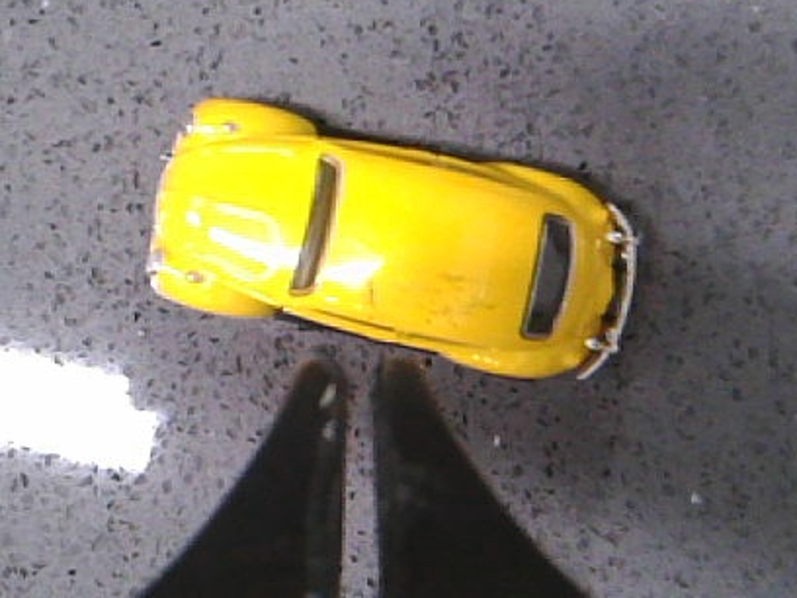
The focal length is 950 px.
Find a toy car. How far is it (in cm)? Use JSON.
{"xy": [495, 268], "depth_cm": 19.7}
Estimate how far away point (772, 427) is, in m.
0.234
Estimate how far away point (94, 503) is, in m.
0.228
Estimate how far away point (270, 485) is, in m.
0.085
